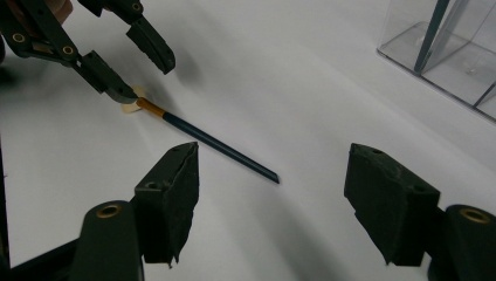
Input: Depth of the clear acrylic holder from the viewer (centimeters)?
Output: 15.8 cm
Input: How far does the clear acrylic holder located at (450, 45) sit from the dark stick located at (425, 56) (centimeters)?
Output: 1.8 cm
